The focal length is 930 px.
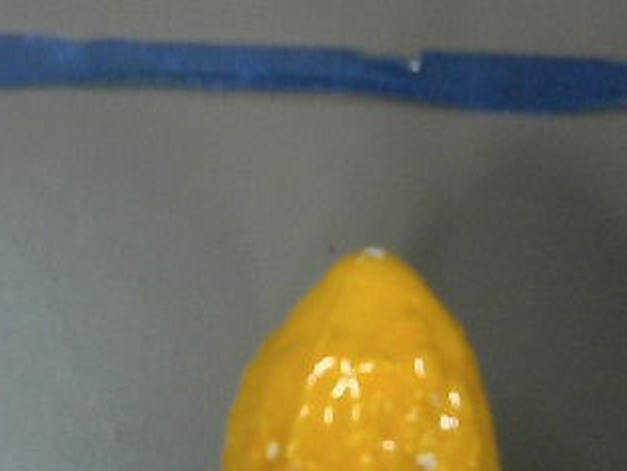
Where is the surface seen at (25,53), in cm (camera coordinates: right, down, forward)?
(-4.9, -3.1, 15.9)

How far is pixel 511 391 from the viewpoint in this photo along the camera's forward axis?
167 millimetres

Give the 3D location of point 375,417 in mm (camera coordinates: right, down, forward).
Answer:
(7, 21, 108)

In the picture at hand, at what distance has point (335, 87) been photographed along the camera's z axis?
161 mm

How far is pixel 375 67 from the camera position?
0.526 feet

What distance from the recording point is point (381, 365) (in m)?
0.11

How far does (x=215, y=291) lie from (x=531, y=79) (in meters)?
0.07

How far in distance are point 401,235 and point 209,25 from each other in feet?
0.16

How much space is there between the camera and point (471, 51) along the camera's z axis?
160 mm

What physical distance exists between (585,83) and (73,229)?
0.09m

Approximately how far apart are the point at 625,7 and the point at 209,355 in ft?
0.30

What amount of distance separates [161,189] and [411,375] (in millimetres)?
70

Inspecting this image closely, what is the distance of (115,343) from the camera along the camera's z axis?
16.6 centimetres

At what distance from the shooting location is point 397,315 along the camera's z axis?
0.372 feet

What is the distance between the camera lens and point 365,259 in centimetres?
12.0

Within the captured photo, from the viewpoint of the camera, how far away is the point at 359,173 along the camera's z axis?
0.532ft

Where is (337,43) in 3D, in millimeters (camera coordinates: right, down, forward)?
(4, -32, 160)
